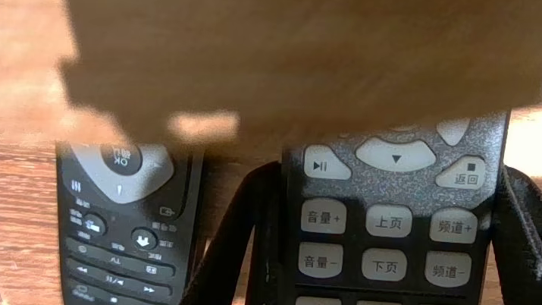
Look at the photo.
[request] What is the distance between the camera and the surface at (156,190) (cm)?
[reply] 15.7 centimeters
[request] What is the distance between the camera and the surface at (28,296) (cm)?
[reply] 21.5 centimeters
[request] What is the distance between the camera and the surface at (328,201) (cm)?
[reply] 10.3 centimeters
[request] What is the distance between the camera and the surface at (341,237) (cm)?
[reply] 10.4 centimeters
